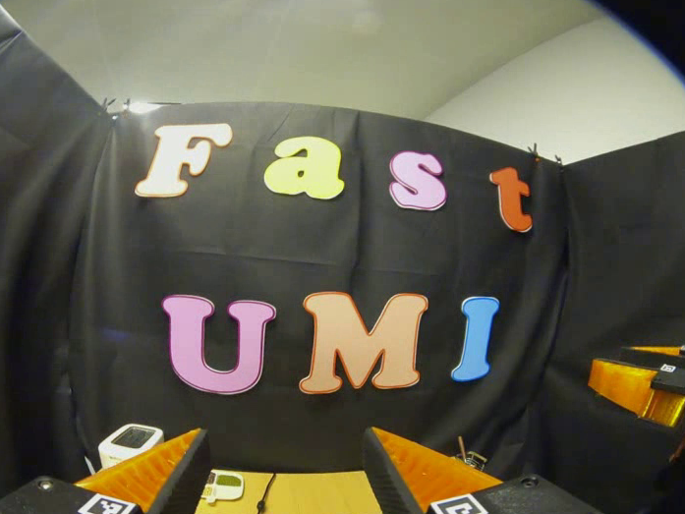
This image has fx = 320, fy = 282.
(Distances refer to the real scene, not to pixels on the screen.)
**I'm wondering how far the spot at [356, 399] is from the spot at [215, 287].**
Around 505 mm.

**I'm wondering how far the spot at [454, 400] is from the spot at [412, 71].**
Around 1930 mm.

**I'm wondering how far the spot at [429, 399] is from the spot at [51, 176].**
Around 1307 mm.

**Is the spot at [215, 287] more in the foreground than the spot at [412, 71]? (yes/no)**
Yes.

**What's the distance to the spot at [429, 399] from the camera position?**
Around 805 mm.

